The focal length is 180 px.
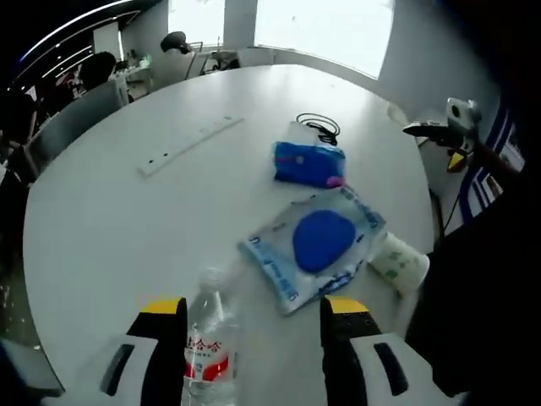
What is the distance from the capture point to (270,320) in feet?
0.618

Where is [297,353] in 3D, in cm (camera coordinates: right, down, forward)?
(4.1, 16.7, 16.5)

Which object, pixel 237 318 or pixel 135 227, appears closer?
pixel 237 318

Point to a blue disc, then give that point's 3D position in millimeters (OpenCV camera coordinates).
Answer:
[318, 245], at (74, 42, 233)

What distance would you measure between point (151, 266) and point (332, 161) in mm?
341

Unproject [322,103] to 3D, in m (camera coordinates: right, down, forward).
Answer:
(0.208, -0.390, 0.516)

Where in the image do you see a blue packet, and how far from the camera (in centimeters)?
(309,164), 29.5 centimeters

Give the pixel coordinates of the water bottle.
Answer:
(207, 355)

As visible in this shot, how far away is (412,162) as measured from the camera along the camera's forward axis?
383mm

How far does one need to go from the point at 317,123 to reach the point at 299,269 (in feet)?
1.289

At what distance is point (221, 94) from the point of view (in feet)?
1.733

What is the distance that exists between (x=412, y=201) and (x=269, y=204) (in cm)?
32.5

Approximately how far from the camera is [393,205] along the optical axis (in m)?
0.287

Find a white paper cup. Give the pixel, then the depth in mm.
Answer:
(399, 264), 186 mm

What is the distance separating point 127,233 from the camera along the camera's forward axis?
9.36 inches

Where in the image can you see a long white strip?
(191, 145)

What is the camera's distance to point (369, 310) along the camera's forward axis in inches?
7.47

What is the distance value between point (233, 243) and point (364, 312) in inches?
7.50

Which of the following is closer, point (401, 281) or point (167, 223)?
point (401, 281)

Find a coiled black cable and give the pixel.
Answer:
[319,125]

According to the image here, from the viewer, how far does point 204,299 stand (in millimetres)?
197

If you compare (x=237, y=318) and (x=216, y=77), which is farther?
(x=216, y=77)

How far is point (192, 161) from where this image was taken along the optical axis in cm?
32.5
